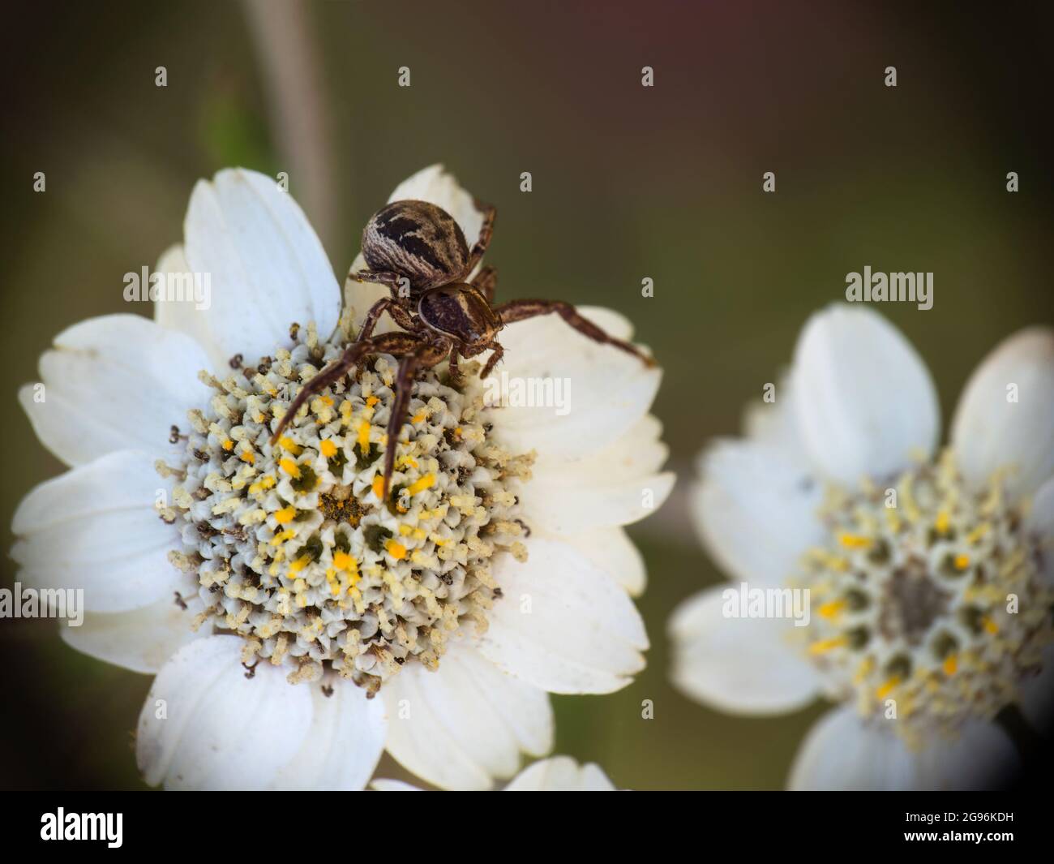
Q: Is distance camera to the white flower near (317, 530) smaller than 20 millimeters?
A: No
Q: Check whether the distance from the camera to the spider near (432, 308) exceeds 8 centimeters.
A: No
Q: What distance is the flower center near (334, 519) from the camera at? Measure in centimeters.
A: 3.6
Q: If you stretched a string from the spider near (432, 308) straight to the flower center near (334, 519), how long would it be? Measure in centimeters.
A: 0.5
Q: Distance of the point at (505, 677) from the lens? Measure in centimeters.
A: 3.9
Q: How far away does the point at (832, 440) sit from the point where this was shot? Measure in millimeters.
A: 44
